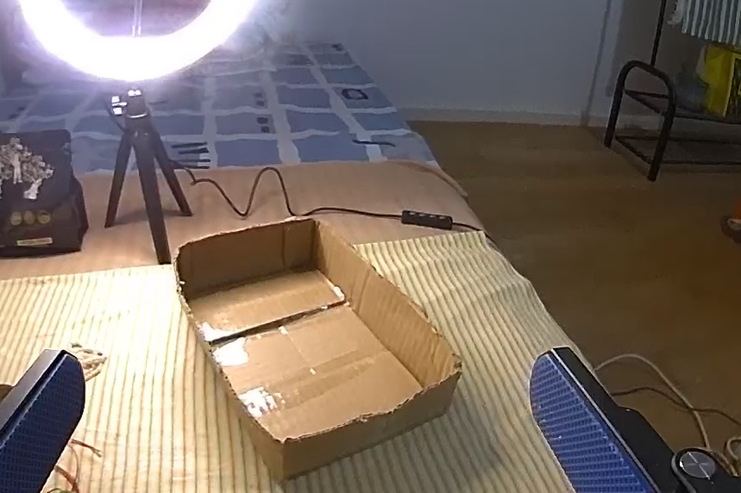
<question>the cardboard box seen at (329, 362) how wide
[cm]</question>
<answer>17.7</answer>
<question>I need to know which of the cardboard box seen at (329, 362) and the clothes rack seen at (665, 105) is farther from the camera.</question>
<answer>clothes rack</answer>
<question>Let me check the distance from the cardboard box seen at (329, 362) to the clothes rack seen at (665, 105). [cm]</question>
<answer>181.0</answer>
